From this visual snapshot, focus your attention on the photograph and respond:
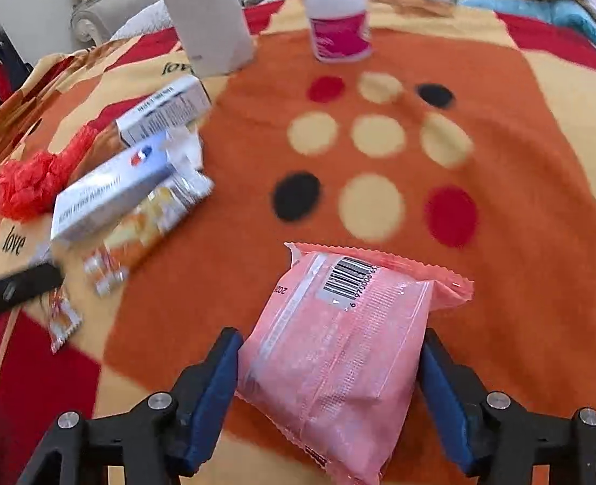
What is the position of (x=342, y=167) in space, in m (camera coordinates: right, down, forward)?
(0.024, -0.041, 0.178)

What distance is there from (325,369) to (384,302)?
2.8 centimetres

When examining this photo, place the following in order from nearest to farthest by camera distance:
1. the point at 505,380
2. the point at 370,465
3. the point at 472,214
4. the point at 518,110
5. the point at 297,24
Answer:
the point at 370,465 → the point at 505,380 → the point at 472,214 → the point at 518,110 → the point at 297,24

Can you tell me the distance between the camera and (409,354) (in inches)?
3.69

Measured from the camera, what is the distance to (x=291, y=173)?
18.4 centimetres

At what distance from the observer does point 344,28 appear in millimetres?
219

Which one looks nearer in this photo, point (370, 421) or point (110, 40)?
point (370, 421)

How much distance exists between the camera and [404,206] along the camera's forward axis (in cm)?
15.5

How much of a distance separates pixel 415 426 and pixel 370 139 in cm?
15.2

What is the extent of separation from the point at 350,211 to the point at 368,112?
0.264 ft

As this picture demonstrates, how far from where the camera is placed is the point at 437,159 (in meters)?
0.165

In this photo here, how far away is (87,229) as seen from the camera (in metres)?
0.197

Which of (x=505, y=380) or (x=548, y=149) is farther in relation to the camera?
(x=548, y=149)

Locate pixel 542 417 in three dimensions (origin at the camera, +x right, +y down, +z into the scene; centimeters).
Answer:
(6.3, 4.5, 6.0)

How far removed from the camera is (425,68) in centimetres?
21.9

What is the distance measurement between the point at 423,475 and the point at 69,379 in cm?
18.6

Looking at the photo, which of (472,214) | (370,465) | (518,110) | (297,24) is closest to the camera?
(370,465)

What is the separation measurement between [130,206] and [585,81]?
38.1cm

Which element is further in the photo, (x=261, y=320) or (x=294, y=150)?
(x=294, y=150)

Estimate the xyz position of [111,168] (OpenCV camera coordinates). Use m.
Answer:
(-0.132, -0.052, 0.205)

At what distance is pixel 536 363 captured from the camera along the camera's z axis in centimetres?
9.9

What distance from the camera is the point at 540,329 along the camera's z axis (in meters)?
0.105

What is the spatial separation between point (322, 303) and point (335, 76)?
0.194 m
